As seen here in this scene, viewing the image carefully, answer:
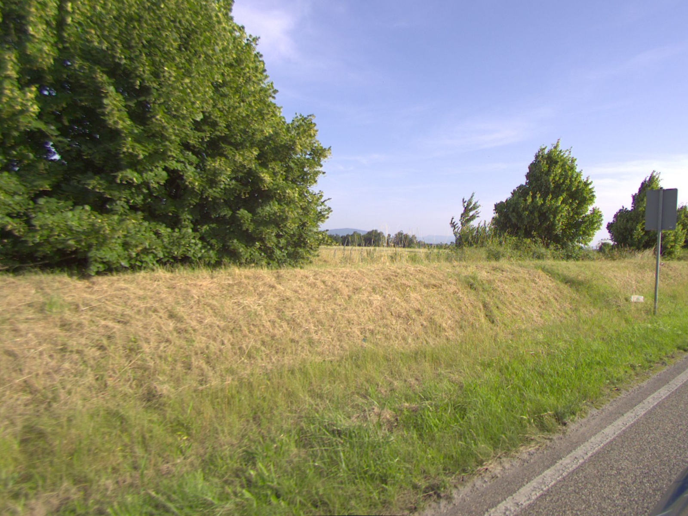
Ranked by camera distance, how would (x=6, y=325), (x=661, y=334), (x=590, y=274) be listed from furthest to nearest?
(x=590, y=274)
(x=661, y=334)
(x=6, y=325)

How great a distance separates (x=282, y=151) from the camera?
19.7 feet

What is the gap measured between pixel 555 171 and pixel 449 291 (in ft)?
37.9

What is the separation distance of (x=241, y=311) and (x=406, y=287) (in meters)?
2.83

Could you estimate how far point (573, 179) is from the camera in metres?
15.9

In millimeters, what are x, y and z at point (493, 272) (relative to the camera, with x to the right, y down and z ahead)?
(3101, 286, 8755)

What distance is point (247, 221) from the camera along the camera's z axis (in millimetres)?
5667

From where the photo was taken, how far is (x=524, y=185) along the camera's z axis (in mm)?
17214

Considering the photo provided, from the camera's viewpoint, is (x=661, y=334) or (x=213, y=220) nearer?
(x=213, y=220)

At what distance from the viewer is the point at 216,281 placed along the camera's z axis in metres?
5.02

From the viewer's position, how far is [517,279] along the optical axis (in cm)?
856

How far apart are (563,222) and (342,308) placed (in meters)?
13.3

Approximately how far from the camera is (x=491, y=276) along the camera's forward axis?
8157 millimetres

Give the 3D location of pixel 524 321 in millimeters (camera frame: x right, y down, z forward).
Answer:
(3032, 1024, 7071)

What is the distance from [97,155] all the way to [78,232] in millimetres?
1150

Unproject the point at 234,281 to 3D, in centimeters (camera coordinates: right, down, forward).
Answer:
(-129, 26, 512)

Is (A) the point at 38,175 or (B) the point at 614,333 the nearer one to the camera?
(A) the point at 38,175

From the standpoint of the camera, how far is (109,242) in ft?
15.4

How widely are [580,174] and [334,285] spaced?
45.4 ft

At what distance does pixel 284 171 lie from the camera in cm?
629

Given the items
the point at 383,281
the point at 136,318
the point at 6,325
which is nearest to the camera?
the point at 6,325

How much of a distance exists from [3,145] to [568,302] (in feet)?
31.3

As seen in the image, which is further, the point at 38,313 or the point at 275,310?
the point at 275,310
